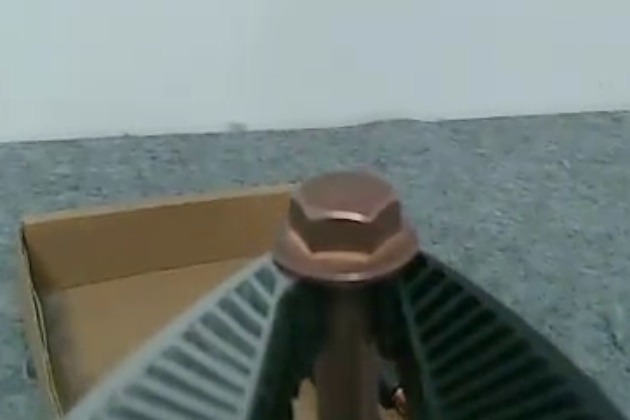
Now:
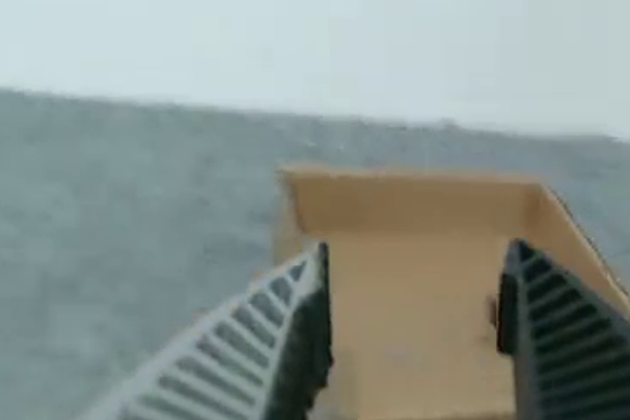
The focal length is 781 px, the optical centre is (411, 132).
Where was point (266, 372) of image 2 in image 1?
on the gripper
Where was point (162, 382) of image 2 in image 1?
on the gripper
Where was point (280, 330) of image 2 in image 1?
on the gripper
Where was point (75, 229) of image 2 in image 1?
out of view
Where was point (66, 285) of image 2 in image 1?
out of view
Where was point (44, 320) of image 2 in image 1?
out of view
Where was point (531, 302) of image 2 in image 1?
on the gripper
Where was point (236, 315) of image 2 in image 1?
on the gripper
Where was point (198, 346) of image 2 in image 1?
on the gripper
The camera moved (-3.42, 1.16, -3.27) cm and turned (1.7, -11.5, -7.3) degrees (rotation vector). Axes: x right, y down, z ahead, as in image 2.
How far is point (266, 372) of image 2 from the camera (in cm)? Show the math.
Match in image 1: it moves with the camera, so can't triangulate
Estimated depth: about 9.3 cm
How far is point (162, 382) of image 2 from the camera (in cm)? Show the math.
Match in image 1: it moves with the camera, so can't triangulate
Estimated depth: about 9.0 cm
